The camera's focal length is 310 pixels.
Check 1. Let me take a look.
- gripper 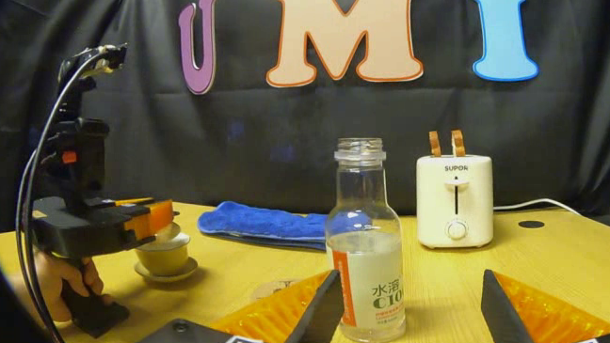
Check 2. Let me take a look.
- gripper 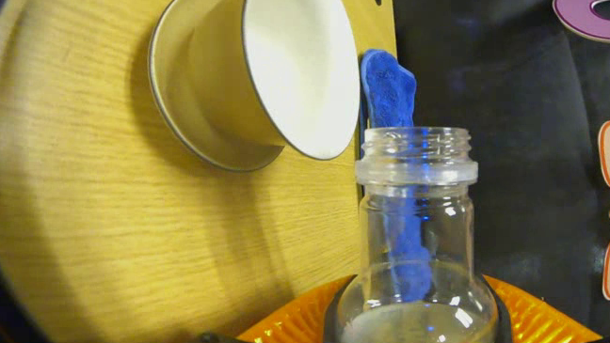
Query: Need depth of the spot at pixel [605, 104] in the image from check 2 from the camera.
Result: 30.5 centimeters
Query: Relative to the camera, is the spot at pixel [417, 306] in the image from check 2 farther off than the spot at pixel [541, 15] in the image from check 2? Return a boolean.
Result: false
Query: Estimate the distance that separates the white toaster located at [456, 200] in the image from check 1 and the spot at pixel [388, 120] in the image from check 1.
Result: 31.8 centimeters
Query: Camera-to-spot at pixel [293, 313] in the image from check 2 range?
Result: 11.0 centimeters
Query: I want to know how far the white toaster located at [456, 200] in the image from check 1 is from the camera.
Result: 42.7 centimeters
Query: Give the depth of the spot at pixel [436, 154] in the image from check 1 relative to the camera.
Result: 51.0 centimeters
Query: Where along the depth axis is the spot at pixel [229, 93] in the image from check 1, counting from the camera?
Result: 79.2 centimeters
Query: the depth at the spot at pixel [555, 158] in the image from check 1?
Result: 53.3 centimeters
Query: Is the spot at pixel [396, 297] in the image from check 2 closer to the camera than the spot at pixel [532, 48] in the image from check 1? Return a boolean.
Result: true
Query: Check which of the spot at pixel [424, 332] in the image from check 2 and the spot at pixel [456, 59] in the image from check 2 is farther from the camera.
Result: the spot at pixel [456, 59] in the image from check 2
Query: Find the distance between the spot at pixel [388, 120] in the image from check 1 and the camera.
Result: 67.6 centimeters
